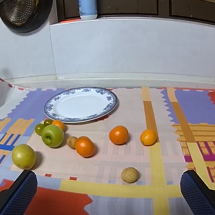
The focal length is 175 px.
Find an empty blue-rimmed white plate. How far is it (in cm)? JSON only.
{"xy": [106, 94], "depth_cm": 55.5}
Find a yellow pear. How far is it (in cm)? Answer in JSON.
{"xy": [23, 156], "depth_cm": 28.9}
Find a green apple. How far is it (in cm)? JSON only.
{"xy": [52, 136], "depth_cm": 34.4}
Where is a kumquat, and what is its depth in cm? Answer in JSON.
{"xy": [148, 137], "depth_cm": 34.7}
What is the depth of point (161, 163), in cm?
31.3
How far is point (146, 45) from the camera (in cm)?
52.1
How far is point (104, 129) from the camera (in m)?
0.41
